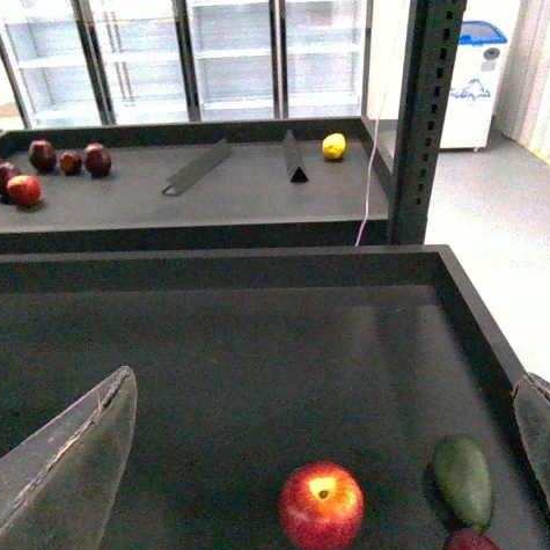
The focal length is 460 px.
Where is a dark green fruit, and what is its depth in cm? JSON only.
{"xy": [457, 466], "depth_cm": 47.4}
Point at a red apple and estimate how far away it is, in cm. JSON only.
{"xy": [322, 500], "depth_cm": 42.6}
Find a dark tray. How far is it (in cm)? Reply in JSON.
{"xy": [278, 359], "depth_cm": 67.8}
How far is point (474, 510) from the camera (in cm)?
44.7
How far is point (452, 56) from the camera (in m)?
0.65
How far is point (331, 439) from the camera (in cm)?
55.6
